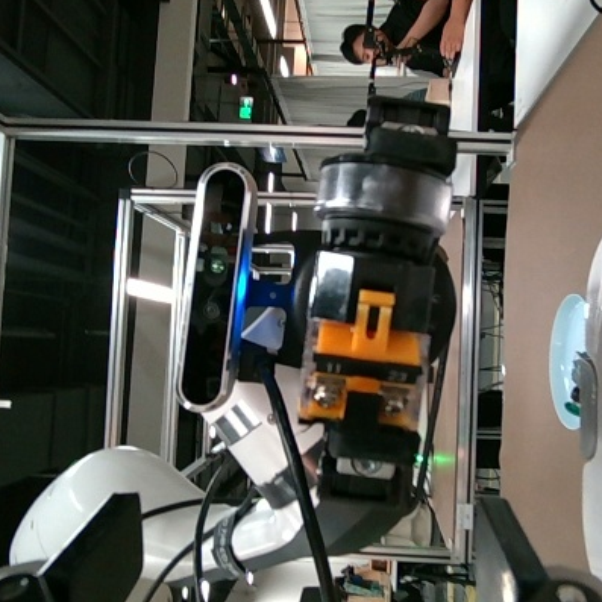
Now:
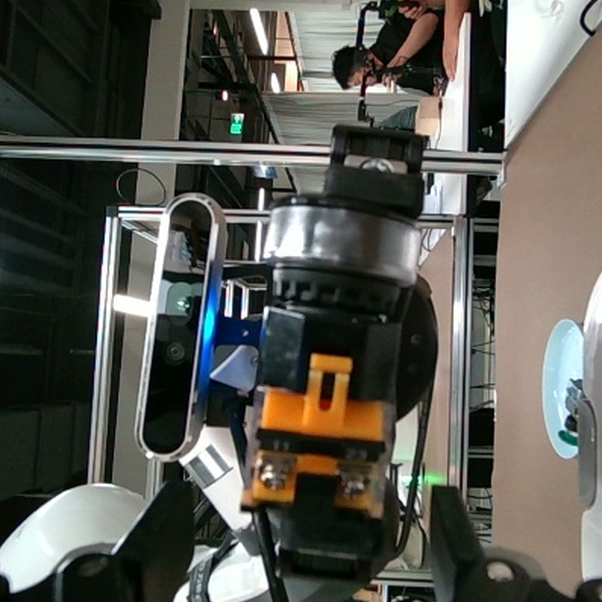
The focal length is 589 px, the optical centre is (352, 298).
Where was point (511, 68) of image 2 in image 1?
[521, 48]
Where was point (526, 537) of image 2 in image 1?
[533, 510]
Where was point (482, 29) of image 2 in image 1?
[492, 11]
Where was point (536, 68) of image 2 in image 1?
[545, 47]
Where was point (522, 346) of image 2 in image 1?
[530, 323]
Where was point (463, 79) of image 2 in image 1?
[473, 60]
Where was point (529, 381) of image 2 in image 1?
[537, 357]
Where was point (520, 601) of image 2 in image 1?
on the gripper
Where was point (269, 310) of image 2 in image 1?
moved
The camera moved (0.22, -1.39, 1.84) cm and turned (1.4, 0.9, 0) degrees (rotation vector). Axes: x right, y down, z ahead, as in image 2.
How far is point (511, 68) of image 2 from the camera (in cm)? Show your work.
Match in image 1: (521, 48)
Lens distortion: small
Corrected for the turn = (521, 48) rotated by (-1.4, -0.9, 0) degrees = (509, 66)
Disparity in x = 509 - 511 = -2 px, too small to triangulate
Depth by eye: about 125.8 cm
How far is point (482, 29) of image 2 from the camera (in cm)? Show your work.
Match in image 1: (492, 11)
Lens distortion: small
Corrected for the turn = (492, 11) rotated by (-1.4, -0.9, 0) degrees = (481, 30)
Disparity in x = 481 - 482 = -1 px, too small to triangulate
Depth by eye: about 219.7 cm
